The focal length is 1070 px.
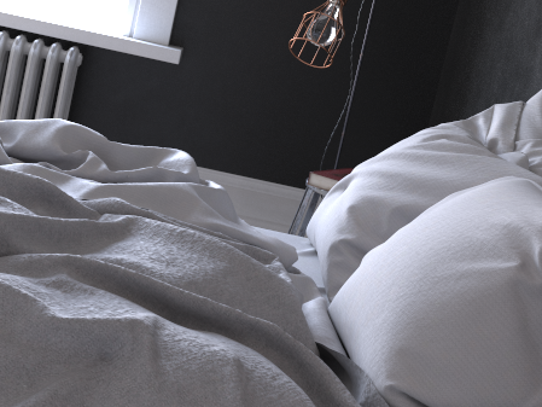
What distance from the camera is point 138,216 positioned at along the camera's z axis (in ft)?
7.36

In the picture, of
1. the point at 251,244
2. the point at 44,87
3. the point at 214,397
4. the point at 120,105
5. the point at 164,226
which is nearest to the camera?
the point at 214,397

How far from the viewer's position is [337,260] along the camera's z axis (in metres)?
2.51

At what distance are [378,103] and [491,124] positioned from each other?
262 cm

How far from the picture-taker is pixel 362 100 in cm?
551

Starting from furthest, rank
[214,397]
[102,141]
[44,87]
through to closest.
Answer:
1. [44,87]
2. [102,141]
3. [214,397]

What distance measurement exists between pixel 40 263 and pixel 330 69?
3726 millimetres

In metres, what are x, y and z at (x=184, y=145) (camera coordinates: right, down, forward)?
(-0.45, -0.30, 5.52)

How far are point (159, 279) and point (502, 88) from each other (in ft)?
8.89

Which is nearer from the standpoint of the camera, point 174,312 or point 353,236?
point 174,312

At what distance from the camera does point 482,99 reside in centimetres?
461

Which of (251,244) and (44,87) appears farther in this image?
(44,87)

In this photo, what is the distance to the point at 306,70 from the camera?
547 cm

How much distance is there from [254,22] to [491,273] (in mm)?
3820

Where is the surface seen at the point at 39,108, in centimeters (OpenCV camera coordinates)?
(-111, -46, 506)

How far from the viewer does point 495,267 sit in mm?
1763

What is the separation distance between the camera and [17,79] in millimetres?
5139

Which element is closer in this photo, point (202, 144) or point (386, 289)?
point (386, 289)

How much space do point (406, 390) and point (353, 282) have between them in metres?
0.40

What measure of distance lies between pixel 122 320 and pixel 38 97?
3993mm

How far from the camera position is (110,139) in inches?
216

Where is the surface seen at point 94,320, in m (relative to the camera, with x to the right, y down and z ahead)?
(-0.27, 0.18, 1.62)

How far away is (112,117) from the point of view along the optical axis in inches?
215
